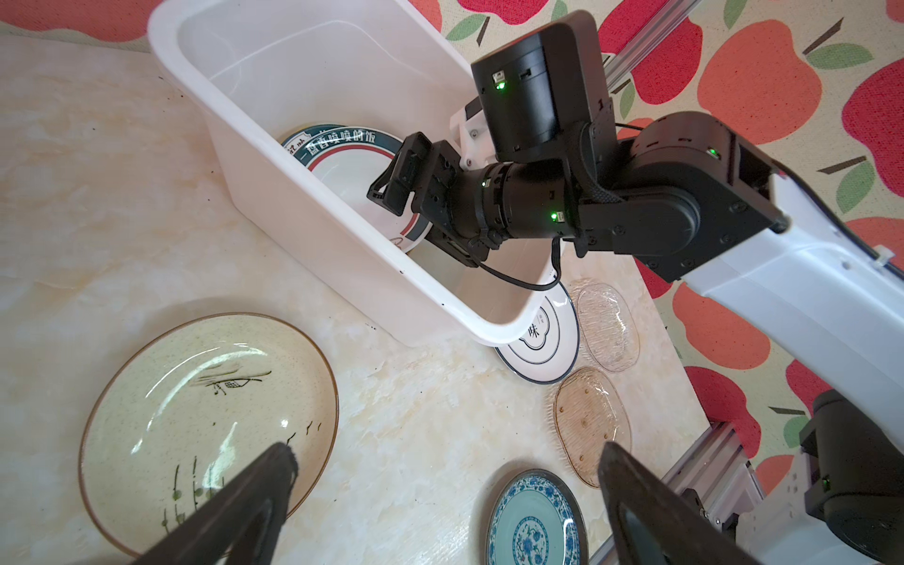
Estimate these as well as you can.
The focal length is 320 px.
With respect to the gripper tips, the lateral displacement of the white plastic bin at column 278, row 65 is 16.0 centimeters to the left.
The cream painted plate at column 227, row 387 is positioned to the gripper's left.
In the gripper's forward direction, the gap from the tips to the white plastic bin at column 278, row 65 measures 30.7 centimeters.
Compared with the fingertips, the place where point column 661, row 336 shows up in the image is higher.
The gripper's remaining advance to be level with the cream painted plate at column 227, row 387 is 16.0 centimeters.
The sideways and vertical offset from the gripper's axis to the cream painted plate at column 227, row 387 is 19.8 centimeters to the left and 13.0 centimeters down.
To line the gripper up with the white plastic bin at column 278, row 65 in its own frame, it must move 12.2 centimeters up.
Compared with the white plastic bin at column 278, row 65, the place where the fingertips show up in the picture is lower.
